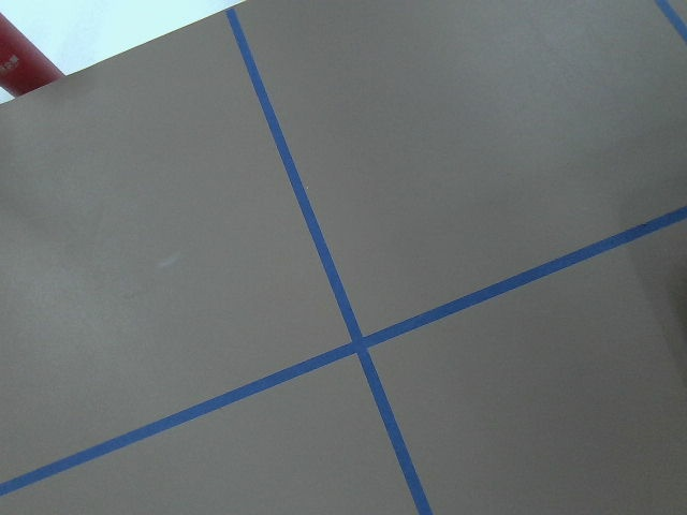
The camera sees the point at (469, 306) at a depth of 437 millimeters.
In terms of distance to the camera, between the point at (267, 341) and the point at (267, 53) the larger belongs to the point at (267, 53).
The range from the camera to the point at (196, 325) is 464 millimeters.
